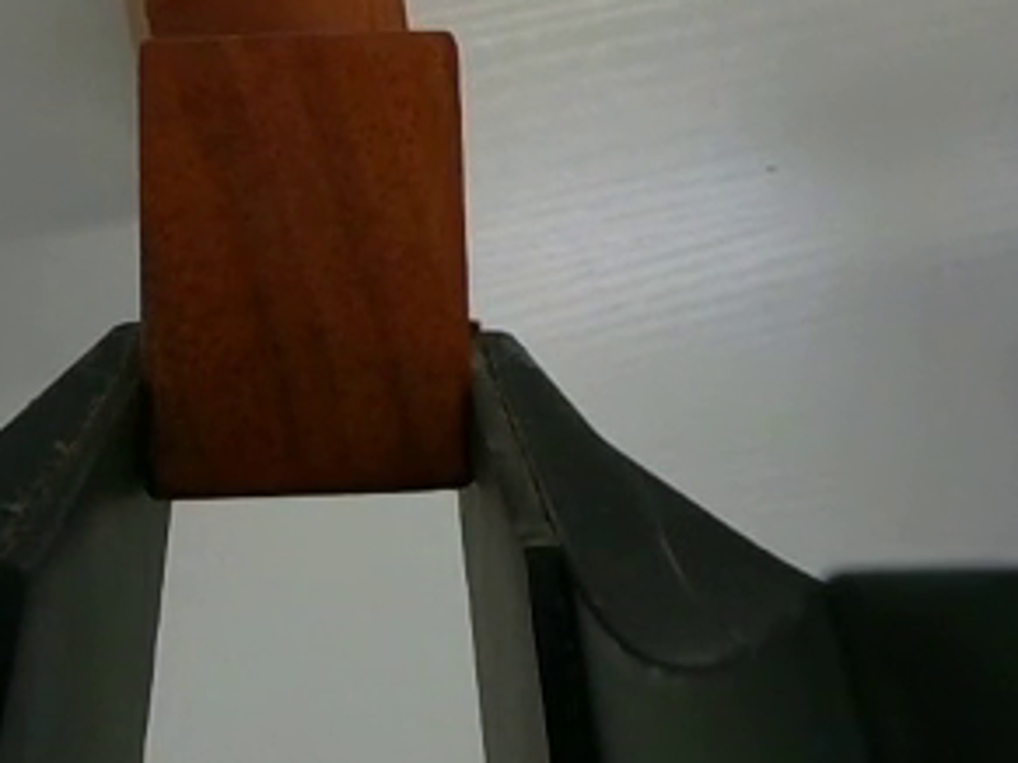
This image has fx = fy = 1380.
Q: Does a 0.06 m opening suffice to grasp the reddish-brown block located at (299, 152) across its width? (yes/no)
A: Yes
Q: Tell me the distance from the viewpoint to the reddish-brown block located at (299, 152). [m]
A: 0.128 m
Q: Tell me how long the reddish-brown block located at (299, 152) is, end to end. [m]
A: 0.043 m
